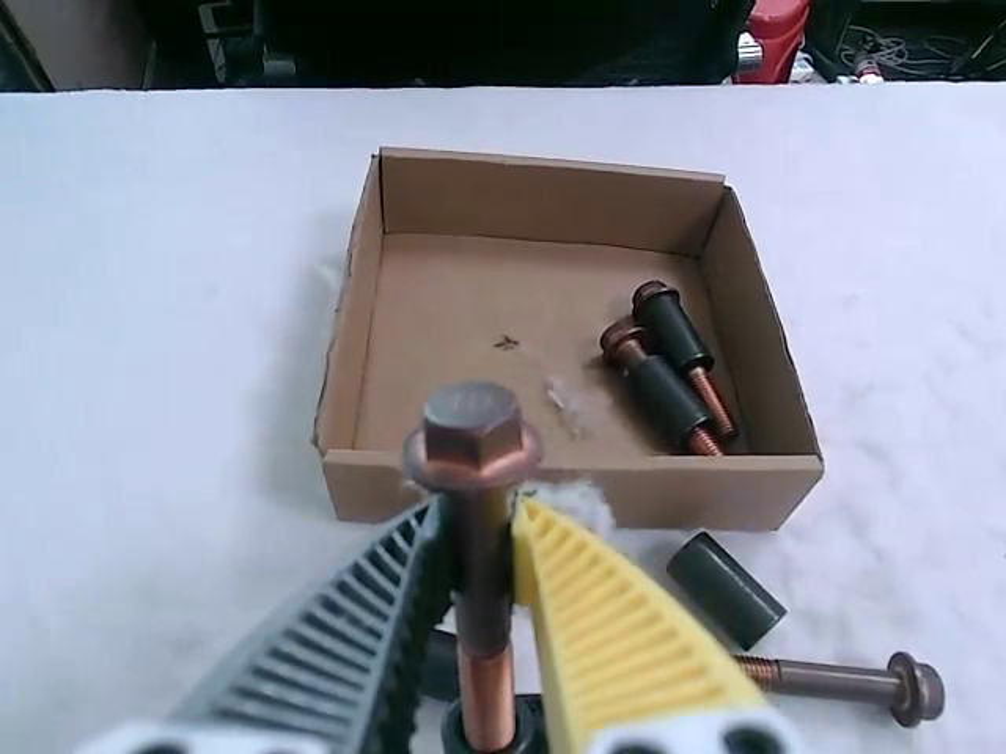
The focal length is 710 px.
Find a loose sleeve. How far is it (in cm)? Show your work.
Position in the image: (726, 585)
Opposite edges: (702, 613), (744, 570)
Apparent size = √((744 − 702)² + (613 − 570)²) = 60 px
True size ≈ 1.9 cm
Depth = focal length × true size / apparent size = 710 × 1.9 / 60 = 22.5 cm
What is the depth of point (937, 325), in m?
0.327
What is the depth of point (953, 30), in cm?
213.7
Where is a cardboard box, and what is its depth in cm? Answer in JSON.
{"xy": [550, 187], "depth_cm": 32.2}
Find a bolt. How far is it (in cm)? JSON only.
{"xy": [472, 439], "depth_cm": 10.8}
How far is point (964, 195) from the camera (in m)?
0.398
